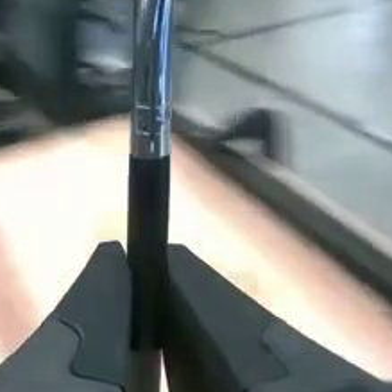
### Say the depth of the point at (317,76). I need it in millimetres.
2878

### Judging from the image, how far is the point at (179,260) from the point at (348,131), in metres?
2.383

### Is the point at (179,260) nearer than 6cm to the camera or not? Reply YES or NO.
NO

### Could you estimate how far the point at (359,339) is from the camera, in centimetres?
35.7

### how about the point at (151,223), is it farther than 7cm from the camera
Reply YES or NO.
YES

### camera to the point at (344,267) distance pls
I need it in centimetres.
40.8

